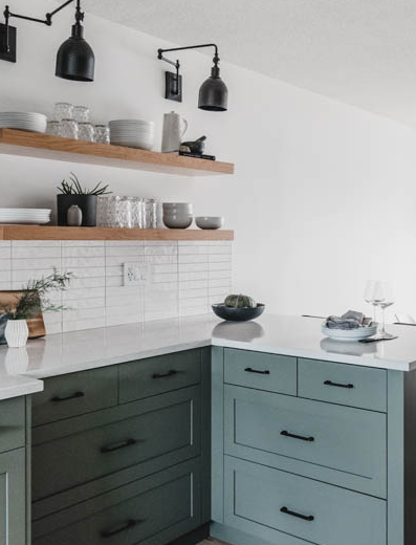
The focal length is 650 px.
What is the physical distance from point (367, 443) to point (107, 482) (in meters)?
0.93

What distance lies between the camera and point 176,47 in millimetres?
3684

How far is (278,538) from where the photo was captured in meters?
2.44

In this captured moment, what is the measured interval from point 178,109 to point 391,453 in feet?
7.58

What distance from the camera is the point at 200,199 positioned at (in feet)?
12.5

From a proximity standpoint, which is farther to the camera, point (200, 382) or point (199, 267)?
point (199, 267)

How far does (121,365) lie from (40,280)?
0.80 m

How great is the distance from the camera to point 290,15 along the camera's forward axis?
3.30m

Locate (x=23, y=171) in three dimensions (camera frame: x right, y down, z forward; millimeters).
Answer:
(-782, -420, 2955)

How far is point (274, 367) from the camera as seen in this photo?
2.47m

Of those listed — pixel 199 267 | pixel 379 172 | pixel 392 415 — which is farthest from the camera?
pixel 379 172

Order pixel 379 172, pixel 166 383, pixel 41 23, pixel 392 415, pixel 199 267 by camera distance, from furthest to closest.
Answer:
pixel 379 172, pixel 199 267, pixel 41 23, pixel 166 383, pixel 392 415

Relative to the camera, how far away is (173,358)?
8.37 feet

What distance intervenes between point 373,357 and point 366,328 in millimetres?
360

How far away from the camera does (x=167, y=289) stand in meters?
3.51

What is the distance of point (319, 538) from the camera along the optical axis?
7.55 ft

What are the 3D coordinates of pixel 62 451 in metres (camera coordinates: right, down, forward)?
(-0.48, 0.59, 2.14)

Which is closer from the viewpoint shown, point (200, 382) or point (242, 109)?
point (200, 382)

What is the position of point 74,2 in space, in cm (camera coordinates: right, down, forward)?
(-58, -117, 313)

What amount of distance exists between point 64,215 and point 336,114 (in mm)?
2856

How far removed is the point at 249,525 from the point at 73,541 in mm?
743

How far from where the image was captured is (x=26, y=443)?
186cm

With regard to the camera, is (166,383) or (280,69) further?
(280,69)
